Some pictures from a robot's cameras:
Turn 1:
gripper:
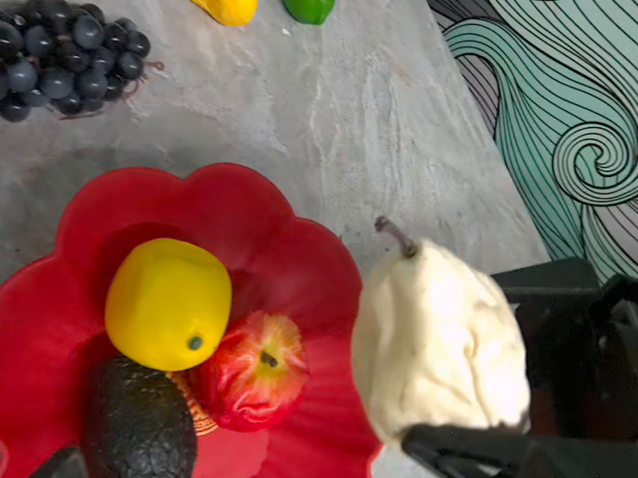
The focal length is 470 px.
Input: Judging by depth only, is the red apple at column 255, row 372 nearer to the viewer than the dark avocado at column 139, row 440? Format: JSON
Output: {"result": false}
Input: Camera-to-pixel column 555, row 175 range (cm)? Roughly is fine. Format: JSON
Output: {"result_cm": 70}
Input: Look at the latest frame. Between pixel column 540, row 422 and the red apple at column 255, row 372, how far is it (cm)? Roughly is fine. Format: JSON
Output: {"result_cm": 14}
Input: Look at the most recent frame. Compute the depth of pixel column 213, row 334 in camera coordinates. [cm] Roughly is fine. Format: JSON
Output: {"result_cm": 25}
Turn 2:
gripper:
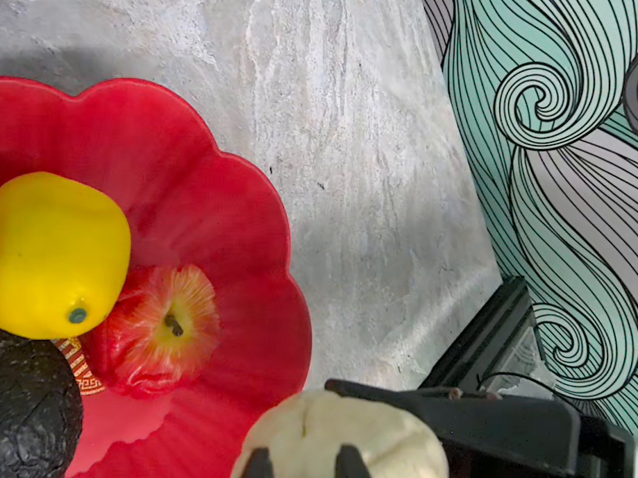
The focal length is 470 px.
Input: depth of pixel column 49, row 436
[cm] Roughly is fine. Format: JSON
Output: {"result_cm": 20}
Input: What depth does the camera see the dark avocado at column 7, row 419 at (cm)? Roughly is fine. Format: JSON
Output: {"result_cm": 19}
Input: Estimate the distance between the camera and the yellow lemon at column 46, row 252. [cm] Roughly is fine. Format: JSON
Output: {"result_cm": 19}
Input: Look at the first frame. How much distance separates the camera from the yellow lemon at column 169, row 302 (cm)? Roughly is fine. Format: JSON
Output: {"result_cm": 24}
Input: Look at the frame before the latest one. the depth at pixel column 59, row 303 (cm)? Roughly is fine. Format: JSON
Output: {"result_cm": 25}
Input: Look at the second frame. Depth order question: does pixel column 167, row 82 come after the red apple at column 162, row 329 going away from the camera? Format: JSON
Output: {"result": true}
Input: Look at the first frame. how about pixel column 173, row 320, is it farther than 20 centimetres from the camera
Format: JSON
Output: {"result": true}
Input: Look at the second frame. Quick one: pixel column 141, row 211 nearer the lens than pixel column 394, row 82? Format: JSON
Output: {"result": true}
